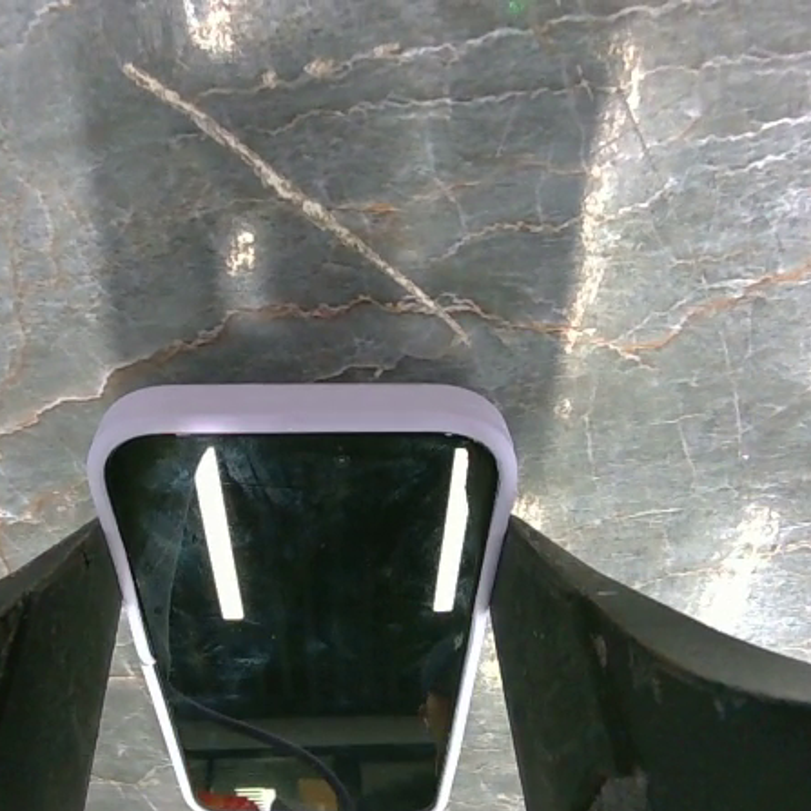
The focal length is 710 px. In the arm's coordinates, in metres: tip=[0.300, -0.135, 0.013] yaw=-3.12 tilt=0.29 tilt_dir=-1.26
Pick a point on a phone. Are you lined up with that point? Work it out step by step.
Phone: pixel (303, 534)
Where the gripper would land: (309, 526)
Gap right in the image ≈ 0.000 m
Gap up in the image ≈ 0.010 m
Image right, in the arm's axes = (cos(yaw), sin(yaw)) = (cos(-3.12), sin(-3.12)) = (-1.000, -0.022)
Image up, in the arm's axes = (-sin(yaw), cos(yaw)) = (0.022, -1.000)
Move = gap right · image right + gap up · image up = 0.000 · (-1.000, -0.022) + 0.010 · (0.022, -1.000) = (0.000, -0.010) m
Goal = tip + move = (0.300, -0.135) + (0.000, -0.010) = (0.300, -0.145) m
Length of the move = √(0.000² + (-0.010)²) = 0.010 m
Lined up (within 0.02 m)? 0.010 < 0.02, so yes
